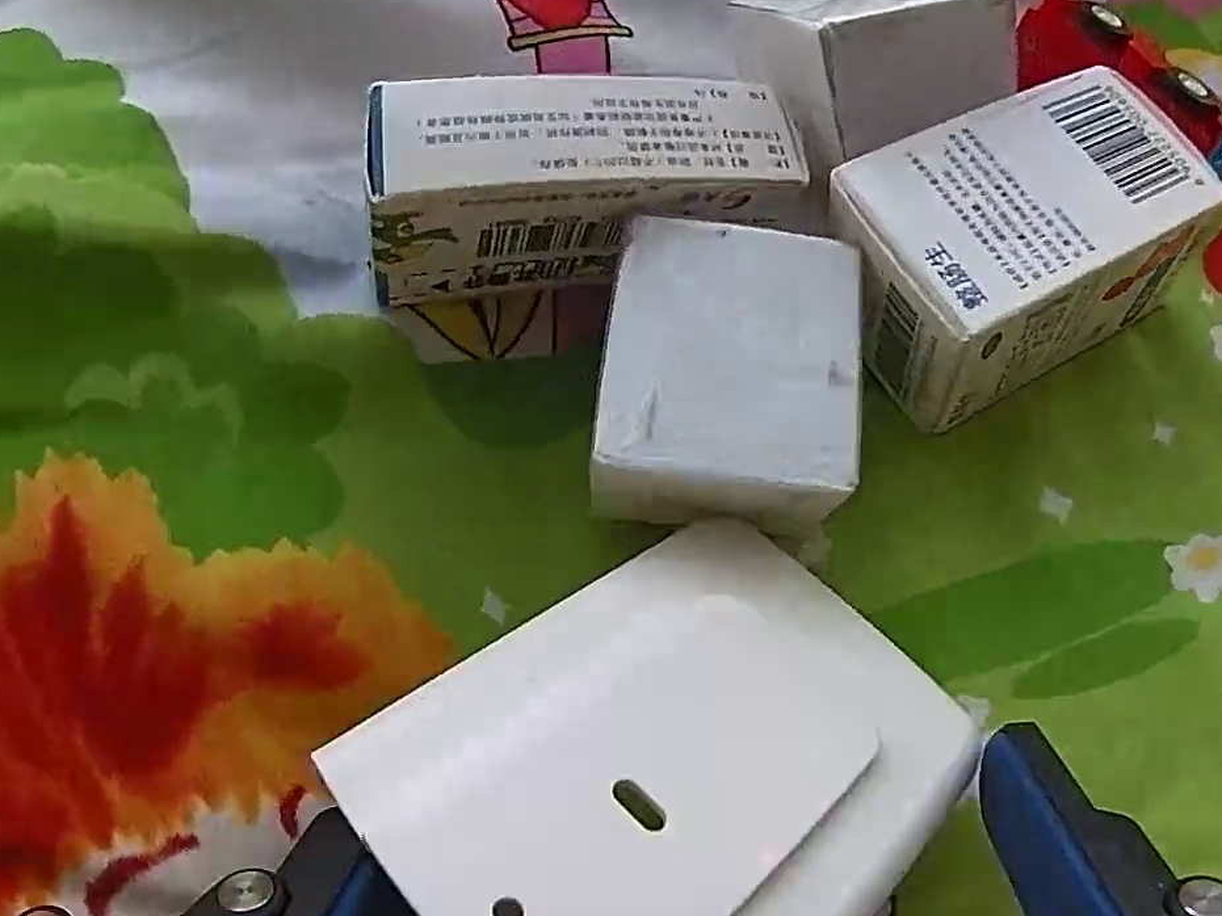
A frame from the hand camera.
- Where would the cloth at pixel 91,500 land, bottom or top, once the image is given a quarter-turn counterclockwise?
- Bottom.
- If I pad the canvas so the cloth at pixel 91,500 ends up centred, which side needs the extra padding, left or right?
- Left.
